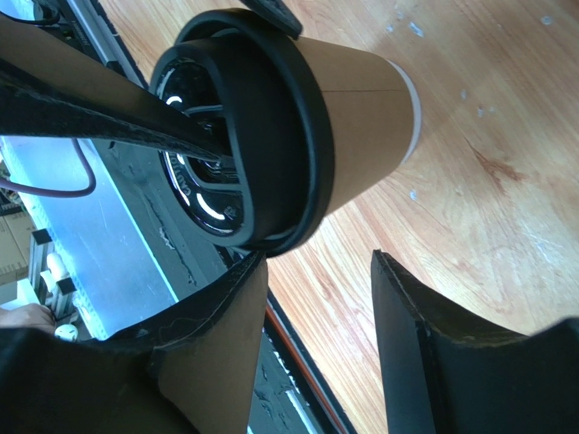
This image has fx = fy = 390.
Compare the depth of the spot at <260, 119> and the wooden table at <572, 135>; which is closer to the camera?
=> spot at <260, 119>
which one is more distant the spot at <437, 223> or the spot at <555, 102>
=> spot at <437, 223>
I'd like to know which is nearer the camera: the spot at <15, 275> or the spot at <177, 173>.
=> spot at <177, 173>
Compared to the takeout coffee at <363, 117>, how much farther from the lens is the spot at <458, 182>? [meters] No need to be exact. Number only.
=> 0.05
Distance, the wooden table at <572, 135> to the takeout coffee at <363, 117>? [meters] No need to be exact. Number only.
=> 0.08
